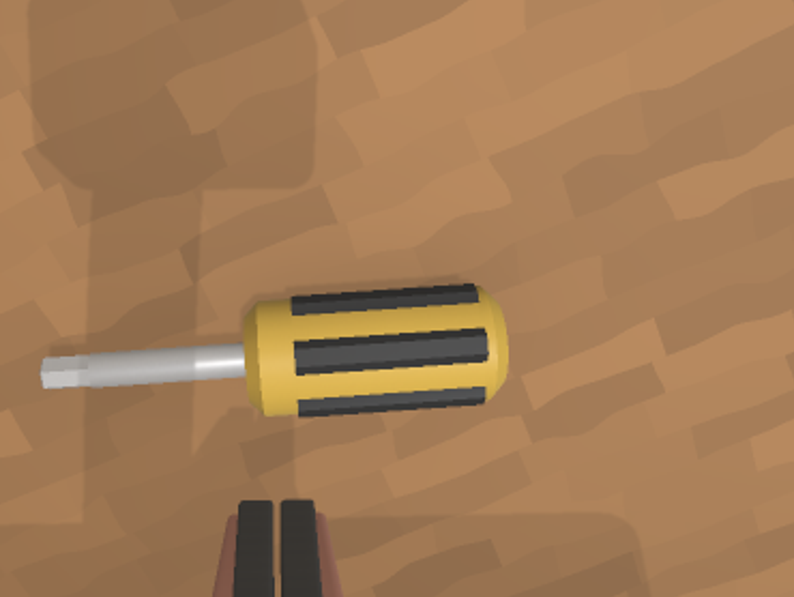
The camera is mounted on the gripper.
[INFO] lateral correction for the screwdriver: right
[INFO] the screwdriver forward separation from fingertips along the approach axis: 3.3 centimetres
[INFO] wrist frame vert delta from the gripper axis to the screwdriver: up 1.9 centimetres
